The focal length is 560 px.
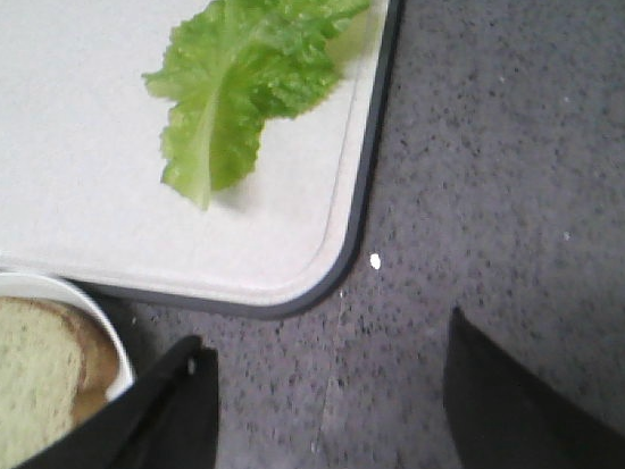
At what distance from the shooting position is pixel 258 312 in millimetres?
262

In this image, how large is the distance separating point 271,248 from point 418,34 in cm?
14.6

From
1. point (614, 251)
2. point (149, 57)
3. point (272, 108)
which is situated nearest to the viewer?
point (614, 251)

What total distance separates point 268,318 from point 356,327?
0.042 meters

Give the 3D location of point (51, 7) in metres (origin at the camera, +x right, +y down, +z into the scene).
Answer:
(-0.183, -0.160, 0.394)

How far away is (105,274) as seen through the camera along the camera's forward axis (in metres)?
0.293

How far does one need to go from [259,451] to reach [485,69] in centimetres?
21.5

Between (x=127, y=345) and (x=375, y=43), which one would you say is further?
(x=375, y=43)

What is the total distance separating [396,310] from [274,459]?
82 millimetres

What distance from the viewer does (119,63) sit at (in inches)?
13.95

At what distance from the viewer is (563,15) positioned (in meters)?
0.289

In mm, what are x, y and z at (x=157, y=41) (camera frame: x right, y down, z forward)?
(-98, -122, 353)

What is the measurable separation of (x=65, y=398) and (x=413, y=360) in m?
0.154

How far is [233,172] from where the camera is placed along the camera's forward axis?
11.37 inches

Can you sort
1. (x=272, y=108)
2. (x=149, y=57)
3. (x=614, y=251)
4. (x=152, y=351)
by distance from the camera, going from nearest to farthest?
(x=614, y=251), (x=152, y=351), (x=272, y=108), (x=149, y=57)

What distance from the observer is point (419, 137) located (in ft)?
0.928

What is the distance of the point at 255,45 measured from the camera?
11.70 inches

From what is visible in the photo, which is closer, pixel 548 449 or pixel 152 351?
pixel 548 449

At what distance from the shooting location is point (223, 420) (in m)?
0.255

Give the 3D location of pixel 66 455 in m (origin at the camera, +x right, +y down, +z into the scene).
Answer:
(-0.032, 0.028, 0.074)

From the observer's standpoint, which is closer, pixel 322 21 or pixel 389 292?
pixel 389 292

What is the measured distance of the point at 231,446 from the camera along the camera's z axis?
25.0 cm
